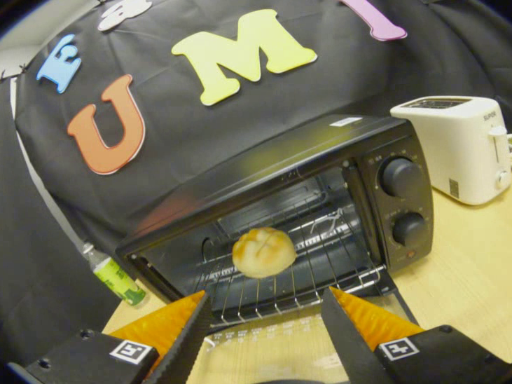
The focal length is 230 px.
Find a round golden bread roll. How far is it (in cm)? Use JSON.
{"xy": [265, 255], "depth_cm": 22.0}
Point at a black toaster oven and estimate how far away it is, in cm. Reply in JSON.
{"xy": [314, 192], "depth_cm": 39.6}
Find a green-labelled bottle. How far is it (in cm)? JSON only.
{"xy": [106, 269], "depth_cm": 37.5}
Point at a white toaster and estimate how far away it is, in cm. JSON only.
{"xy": [452, 153], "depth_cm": 22.3}
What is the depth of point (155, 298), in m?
0.432
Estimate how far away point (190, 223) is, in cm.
18.9
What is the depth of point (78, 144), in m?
0.549
